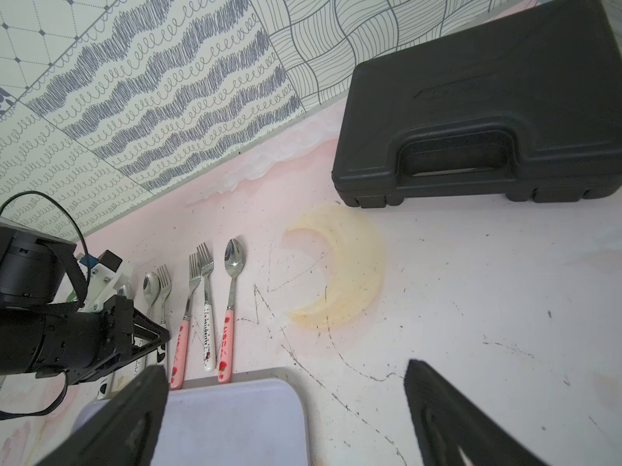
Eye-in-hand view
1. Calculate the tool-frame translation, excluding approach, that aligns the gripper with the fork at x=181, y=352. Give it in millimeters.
To center the fork at x=181, y=352 on the tool axis, the gripper moves 143 millimeters left and 216 millimeters down.
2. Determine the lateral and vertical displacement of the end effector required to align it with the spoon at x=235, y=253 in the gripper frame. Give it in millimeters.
The gripper should go 72 millimeters left and 113 millimeters down.
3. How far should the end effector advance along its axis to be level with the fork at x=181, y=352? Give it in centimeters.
Roughly 18.9 centimeters.
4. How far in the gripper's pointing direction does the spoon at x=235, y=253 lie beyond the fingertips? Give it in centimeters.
26.6 centimeters.
